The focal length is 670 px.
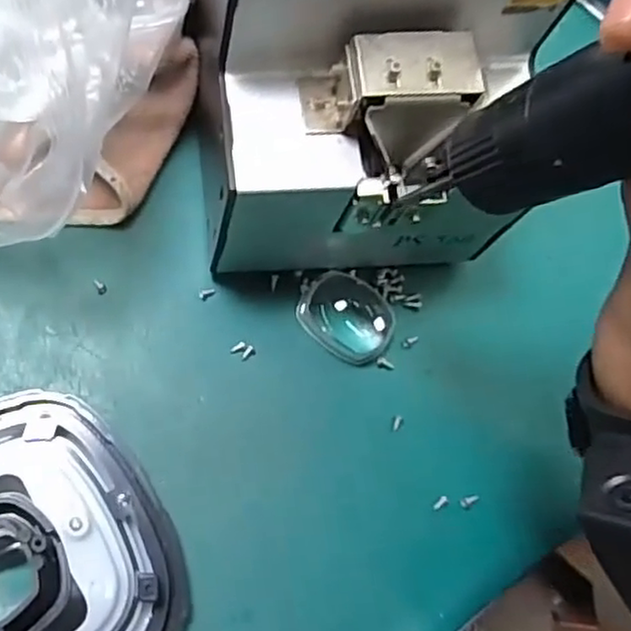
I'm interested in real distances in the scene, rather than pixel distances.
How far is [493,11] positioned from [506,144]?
0.092 m

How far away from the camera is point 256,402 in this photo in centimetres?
30.7

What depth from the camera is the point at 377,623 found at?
0.946 feet

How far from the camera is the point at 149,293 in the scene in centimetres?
30.8

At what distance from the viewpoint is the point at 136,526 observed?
0.853 ft

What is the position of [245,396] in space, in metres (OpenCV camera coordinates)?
(-0.034, 0.038, 0.306)

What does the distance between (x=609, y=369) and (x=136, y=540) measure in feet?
0.573

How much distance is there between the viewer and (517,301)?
34.1cm

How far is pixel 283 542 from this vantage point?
0.957 feet

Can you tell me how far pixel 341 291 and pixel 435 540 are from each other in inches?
4.52

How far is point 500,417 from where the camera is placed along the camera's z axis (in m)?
0.317

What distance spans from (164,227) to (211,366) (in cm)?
7.4

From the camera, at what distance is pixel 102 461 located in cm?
26.6

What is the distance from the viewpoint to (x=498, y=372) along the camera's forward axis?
326mm

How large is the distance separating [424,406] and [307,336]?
0.060m

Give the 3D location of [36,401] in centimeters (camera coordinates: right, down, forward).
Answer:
(-12.0, 3.8, 26.8)

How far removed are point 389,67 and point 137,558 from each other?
0.206 m

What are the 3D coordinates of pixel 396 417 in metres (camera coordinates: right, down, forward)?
(0.032, 0.047, 0.318)
